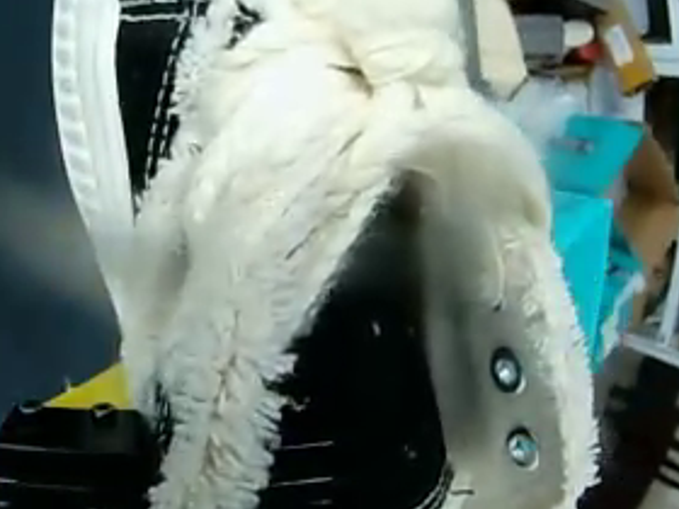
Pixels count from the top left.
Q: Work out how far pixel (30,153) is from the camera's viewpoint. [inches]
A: approximately 10.8 in
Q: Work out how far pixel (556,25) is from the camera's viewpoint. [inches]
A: approximately 58.7 in
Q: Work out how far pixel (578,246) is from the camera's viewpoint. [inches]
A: approximately 19.4 in
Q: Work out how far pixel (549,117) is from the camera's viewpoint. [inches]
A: approximately 62.7 in
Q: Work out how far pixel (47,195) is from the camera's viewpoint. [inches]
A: approximately 11.3 in
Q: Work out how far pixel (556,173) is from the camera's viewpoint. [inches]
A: approximately 61.4 in
